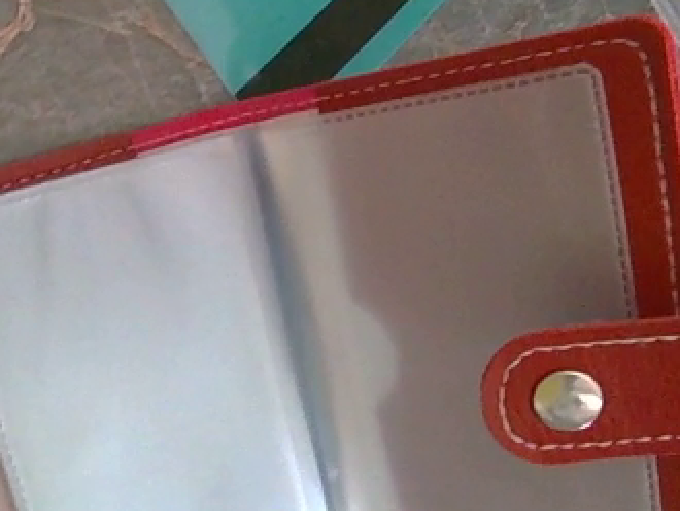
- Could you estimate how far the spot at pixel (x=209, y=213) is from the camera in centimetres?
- 14.7 centimetres
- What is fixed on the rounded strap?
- A shiny metal snap button
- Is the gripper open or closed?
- Can't tell; the gripper isn't clearly visible
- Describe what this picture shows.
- A red card holder with white stitching and clear plastic sleeves lies open on a grey surface, with part of a teal item with a dark stripe behind it.
